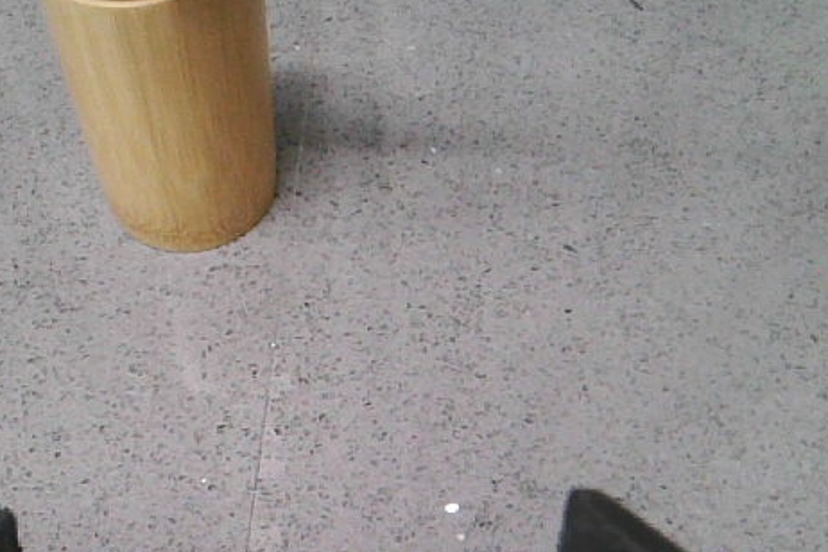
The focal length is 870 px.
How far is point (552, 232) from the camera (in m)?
0.386
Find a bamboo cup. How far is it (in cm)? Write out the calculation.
Location: (165, 54)
Opposite edges: (70, 87), (270, 71)
Span in the image = √((270 - 70)² + (87 - 71)²) = 201 px
Real span ≈ 7.4 cm
Depth = focal length · real span / span in the image = 870 · 7.4 / 201 = 32.0 cm
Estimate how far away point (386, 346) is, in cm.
35.8
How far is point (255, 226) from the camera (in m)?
0.395
